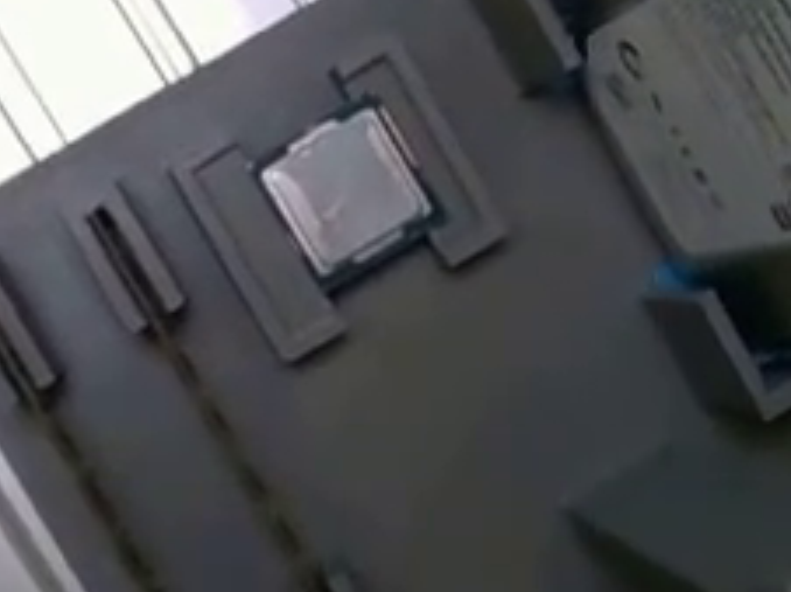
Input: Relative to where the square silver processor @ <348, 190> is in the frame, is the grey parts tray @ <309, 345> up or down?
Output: down
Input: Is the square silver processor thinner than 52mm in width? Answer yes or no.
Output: yes
